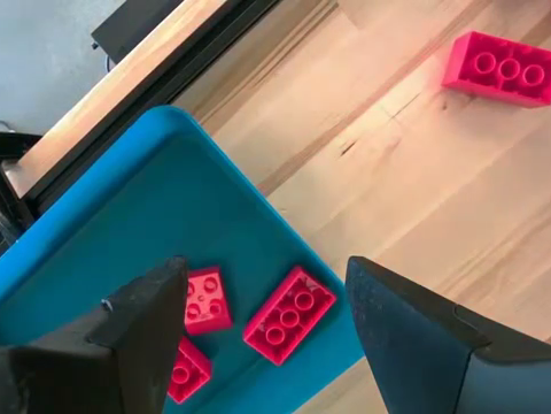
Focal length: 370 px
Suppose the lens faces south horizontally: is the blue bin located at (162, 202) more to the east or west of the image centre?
east
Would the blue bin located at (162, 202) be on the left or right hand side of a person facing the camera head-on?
right
